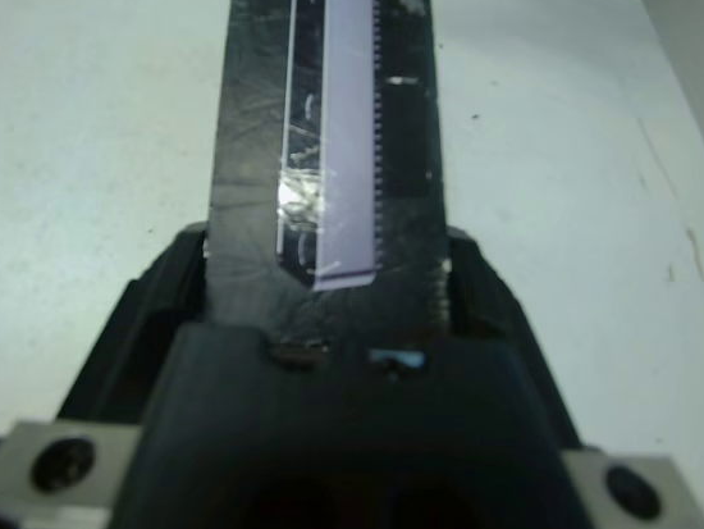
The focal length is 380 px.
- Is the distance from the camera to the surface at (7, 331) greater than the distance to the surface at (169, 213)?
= no
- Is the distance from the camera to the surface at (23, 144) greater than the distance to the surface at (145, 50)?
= no
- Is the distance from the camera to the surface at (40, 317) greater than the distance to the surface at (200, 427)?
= yes
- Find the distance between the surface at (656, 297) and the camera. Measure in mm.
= 164
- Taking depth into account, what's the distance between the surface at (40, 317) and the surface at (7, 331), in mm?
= 8
